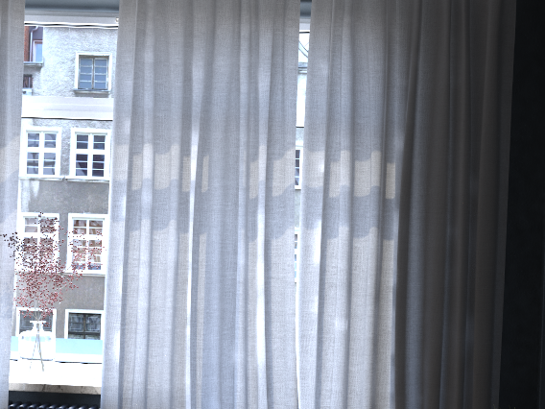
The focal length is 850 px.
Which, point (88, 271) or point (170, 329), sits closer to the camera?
point (170, 329)

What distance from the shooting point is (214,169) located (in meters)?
3.94

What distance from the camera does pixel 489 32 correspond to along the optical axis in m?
3.96

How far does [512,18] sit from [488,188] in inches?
31.2

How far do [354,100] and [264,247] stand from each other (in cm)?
79

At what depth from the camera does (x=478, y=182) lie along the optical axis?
156 inches

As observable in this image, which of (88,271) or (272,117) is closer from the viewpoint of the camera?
(272,117)

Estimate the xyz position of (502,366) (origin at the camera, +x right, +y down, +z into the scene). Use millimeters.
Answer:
(1094, 771, 4062)

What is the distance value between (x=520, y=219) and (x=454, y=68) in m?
0.79

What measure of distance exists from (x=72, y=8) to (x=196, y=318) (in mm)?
1749

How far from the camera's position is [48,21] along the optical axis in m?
4.35

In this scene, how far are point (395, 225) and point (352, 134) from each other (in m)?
0.46

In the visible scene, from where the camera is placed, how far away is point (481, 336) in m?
3.86

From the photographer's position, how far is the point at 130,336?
3.83m

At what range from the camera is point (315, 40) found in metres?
4.00

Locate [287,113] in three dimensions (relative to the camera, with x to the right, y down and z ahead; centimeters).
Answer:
(7, -42, 396)

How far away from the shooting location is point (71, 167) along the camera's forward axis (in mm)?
4325

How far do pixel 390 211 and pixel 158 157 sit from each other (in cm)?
108

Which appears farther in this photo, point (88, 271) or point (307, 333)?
point (88, 271)

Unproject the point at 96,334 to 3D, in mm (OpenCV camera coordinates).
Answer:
(-896, 661, 4263)

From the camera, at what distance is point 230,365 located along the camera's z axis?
381 centimetres
